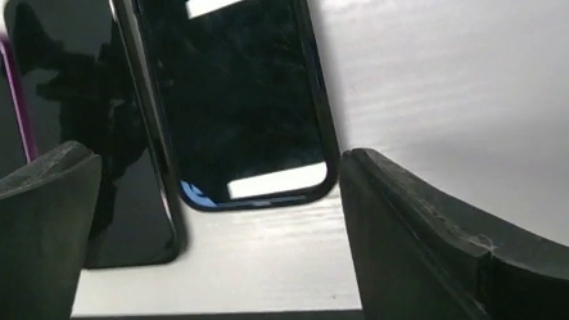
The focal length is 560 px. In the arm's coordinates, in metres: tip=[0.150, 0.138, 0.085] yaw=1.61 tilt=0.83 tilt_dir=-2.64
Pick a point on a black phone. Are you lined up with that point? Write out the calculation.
Black phone: at (248, 134)
Going straight down, the gripper lands at: (309, 112)
Gap right in the picture: about -0.026 m
Gap up in the picture: about -0.012 m
Picture right, in the arm's axes = (cos(yaw), sin(yaw)) = (cos(1.61), sin(1.61)) = (-0.039, 0.999)
Picture up, in the arm's axes = (-sin(yaw), cos(yaw)) = (-0.999, -0.039)
Move = gap right * picture right + gap up * picture up = -0.026 * (-0.039, 0.999) + (-0.012) * (-0.999, -0.039) = (0.013, -0.026) m
Goal = tip + move = (0.150, 0.138) + (0.013, -0.026) = (0.163, 0.112) m
Length of the move = sqrt(0.013^2 + (-0.026)^2) = 0.029 m
Lined up (within 0.02 m)? 0.029 >= 0.02, so no
